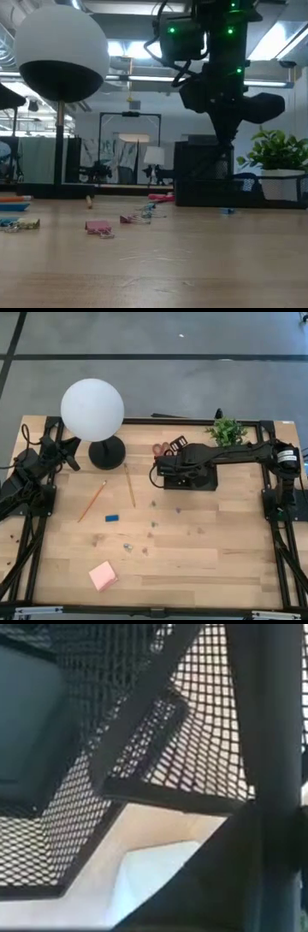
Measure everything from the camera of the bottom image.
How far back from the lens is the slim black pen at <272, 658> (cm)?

9.4 cm.

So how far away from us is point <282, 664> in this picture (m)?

0.094 m.

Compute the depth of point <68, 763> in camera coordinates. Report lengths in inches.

9.4 in.

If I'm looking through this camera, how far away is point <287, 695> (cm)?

9.5 cm.

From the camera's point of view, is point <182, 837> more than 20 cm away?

Yes.

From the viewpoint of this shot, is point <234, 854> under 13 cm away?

Yes.

